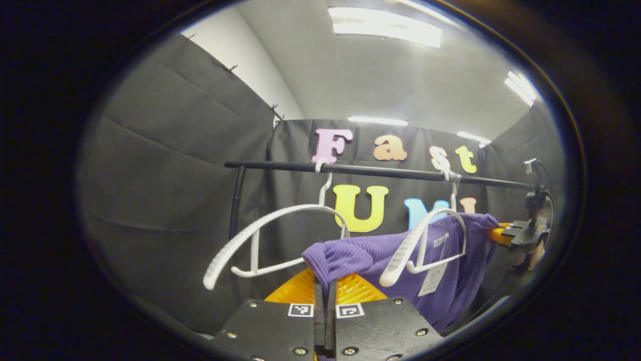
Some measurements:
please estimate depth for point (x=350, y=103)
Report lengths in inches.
87.9 inches or so.
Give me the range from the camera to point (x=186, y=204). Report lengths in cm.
It's about 55.0 centimeters away.
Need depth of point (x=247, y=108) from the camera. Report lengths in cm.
Its depth is about 96.6 centimeters.
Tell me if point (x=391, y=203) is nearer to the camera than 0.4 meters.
No
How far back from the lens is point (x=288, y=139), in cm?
121.4 centimeters from the camera.
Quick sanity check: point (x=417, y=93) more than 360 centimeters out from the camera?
No
